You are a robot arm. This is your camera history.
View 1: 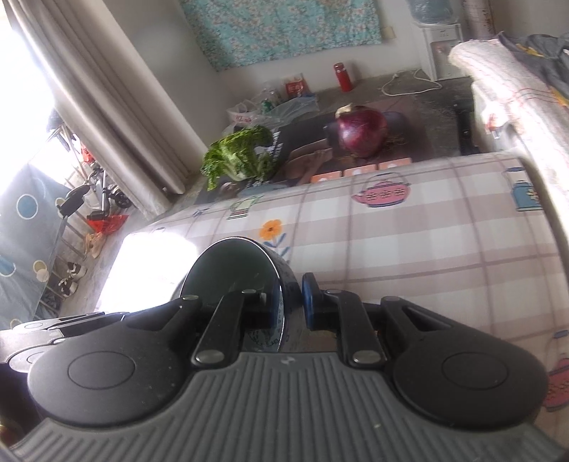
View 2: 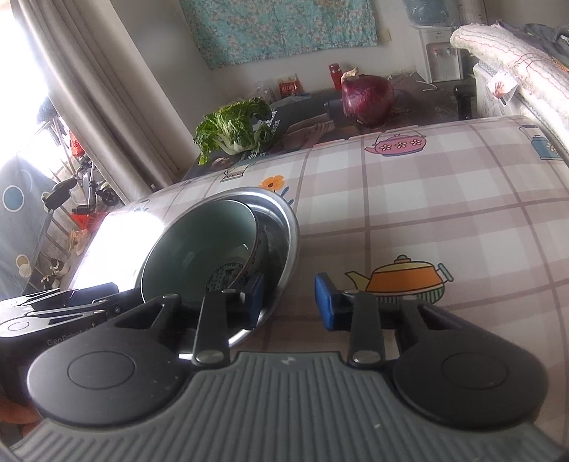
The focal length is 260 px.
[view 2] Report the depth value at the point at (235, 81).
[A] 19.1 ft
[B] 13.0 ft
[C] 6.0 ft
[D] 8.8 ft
[C]
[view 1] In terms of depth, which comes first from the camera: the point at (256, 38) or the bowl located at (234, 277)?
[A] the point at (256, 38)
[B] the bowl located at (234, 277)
[B]
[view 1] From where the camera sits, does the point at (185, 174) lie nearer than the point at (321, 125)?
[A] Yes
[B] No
[B]
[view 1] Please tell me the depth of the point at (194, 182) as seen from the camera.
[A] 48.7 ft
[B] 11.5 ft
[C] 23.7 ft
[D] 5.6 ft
[D]
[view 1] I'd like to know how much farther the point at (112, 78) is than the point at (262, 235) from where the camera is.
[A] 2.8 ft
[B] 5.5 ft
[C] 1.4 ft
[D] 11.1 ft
[A]
